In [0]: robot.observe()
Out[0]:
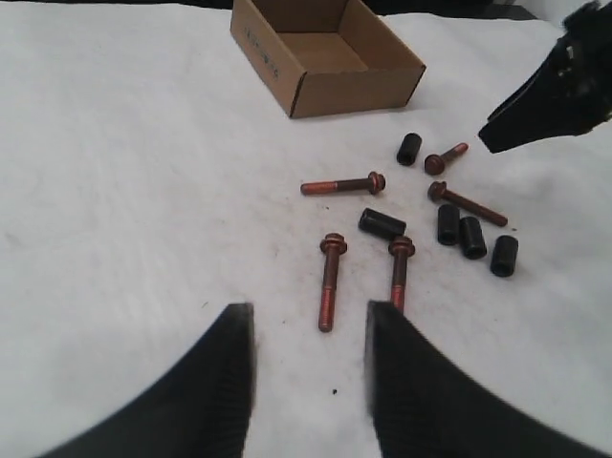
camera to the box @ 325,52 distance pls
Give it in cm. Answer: Around 52.6 centimetres
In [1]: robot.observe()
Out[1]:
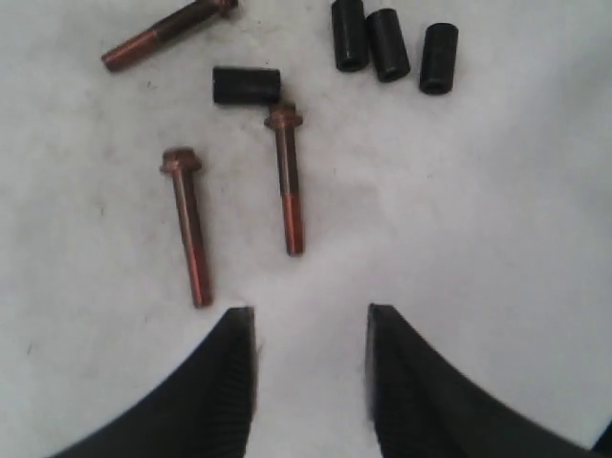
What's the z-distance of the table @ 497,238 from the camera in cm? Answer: Around 25.5 centimetres
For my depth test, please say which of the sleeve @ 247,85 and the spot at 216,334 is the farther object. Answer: The sleeve @ 247,85
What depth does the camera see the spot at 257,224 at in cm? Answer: Around 23.4 centimetres
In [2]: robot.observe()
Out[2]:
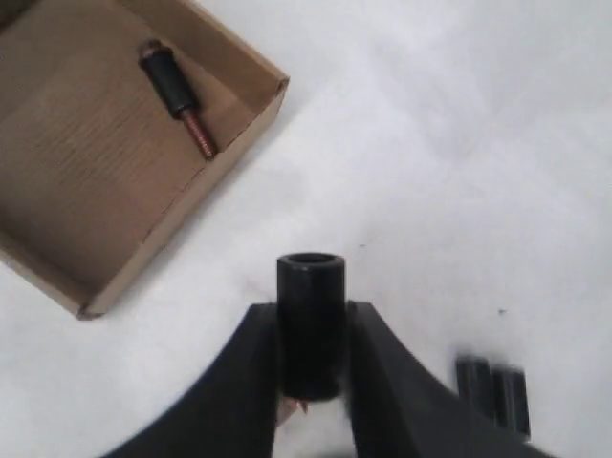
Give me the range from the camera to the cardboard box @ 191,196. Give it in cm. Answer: Around 22.2 centimetres
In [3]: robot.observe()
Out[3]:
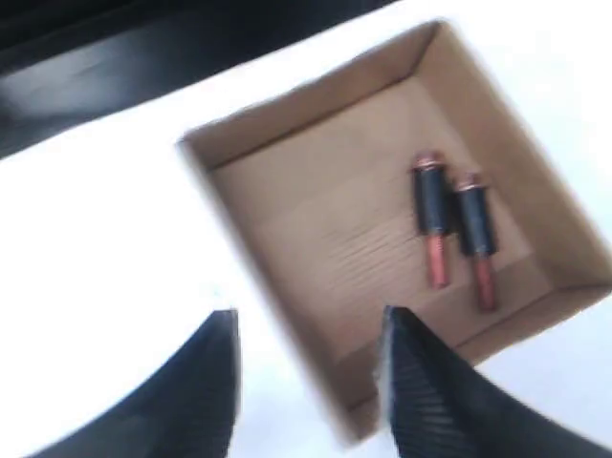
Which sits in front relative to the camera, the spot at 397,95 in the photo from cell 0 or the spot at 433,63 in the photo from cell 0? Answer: The spot at 397,95 in the photo from cell 0
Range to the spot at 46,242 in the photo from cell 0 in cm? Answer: Around 28.4 centimetres
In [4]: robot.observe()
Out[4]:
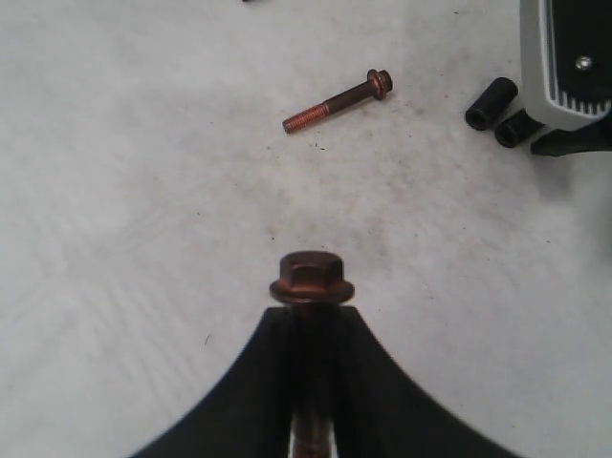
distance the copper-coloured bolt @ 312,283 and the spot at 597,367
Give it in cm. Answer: Around 24.0 centimetres
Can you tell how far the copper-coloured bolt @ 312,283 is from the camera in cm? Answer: Around 10.6 centimetres
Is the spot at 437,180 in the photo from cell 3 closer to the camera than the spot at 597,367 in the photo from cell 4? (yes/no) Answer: Yes
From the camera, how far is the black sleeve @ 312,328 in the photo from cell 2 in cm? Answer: Around 10.5 centimetres
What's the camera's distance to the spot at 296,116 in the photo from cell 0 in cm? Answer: Around 43.2 centimetres
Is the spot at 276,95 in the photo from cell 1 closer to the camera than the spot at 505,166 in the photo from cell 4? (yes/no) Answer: Yes
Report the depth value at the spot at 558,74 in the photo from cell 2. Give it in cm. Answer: Around 30.4 centimetres
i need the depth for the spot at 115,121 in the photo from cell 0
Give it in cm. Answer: Around 36.9 centimetres
